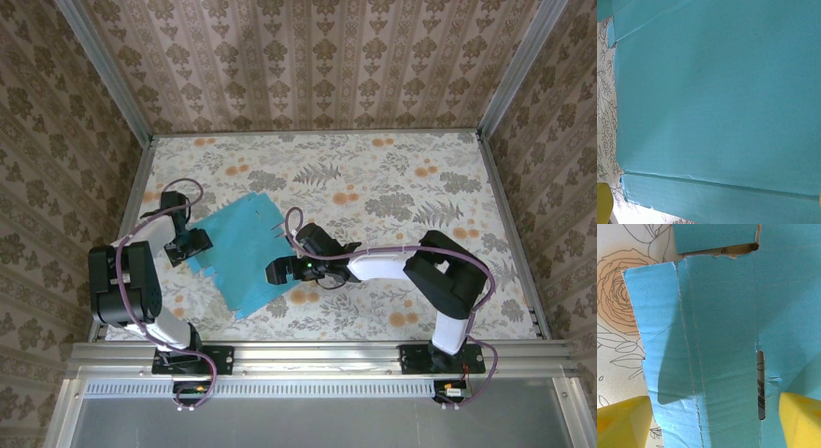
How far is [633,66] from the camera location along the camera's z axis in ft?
0.664

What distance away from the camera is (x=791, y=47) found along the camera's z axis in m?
0.104

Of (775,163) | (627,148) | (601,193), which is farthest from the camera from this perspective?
(627,148)

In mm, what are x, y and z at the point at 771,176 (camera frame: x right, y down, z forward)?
(33, 34, 111)

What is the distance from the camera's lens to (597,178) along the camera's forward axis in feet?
0.869

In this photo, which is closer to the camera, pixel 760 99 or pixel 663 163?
pixel 760 99

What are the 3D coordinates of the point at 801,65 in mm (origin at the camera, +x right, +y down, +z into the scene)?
(45, -22, 101)

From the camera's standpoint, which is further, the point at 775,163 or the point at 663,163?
the point at 663,163

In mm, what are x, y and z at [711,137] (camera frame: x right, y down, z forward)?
(2, 17, 139)

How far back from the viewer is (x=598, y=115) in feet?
0.858

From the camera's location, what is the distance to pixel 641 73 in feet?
0.633

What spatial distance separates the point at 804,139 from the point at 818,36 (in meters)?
0.048

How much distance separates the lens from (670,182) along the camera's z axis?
0.168m

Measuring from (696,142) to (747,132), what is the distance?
0.043 m

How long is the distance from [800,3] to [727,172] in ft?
0.329

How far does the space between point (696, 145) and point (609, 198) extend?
0.219ft

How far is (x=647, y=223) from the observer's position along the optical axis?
19.2 cm

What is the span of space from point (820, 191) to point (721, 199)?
61 mm

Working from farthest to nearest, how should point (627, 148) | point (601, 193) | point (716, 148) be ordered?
point (627, 148)
point (716, 148)
point (601, 193)

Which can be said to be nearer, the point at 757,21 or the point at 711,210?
the point at 757,21

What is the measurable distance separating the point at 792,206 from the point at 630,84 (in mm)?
172

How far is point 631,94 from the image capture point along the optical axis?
204 millimetres

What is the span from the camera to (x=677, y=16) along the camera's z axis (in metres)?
0.162
